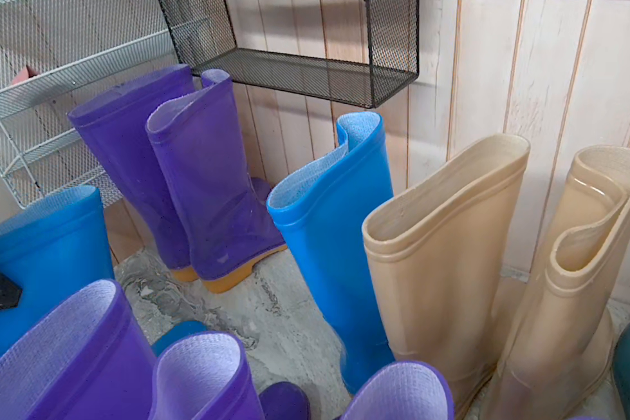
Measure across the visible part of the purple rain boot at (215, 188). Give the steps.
Real span ~ 26.6 cm
Endpoints: (185, 95), (245, 278)
Span in pixels = sqrt((245 - 185)**2 + (278 - 95)**2) = 193 px
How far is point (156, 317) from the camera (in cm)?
65.1
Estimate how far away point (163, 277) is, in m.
0.718
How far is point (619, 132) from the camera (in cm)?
50.3
